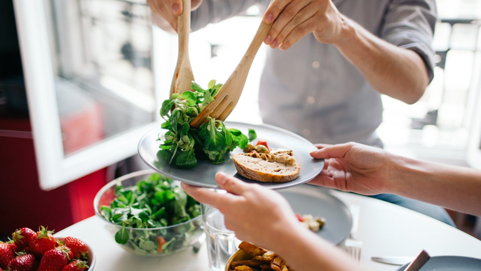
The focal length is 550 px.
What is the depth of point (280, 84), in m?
1.345
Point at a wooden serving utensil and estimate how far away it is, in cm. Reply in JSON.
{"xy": [233, 83], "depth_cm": 85.0}
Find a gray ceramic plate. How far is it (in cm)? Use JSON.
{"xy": [228, 166], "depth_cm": 83.2}
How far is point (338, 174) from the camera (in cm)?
97.6
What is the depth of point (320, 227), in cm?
95.6
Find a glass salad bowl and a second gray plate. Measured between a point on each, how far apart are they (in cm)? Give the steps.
Glass salad bowl: pixel (148, 214), depth ≈ 91.8 cm
Second gray plate: pixel (322, 208), depth ≈ 100.7 cm
Offset in the image plane ≈ 30.0 cm
Depth offset = 100.7 - 91.8 = 8.9 cm
Straight-line distance = sqrt(offset in the image plane^2 + depth offset^2) = sqrt(30.0^2 + 8.9^2) = 31.3 cm
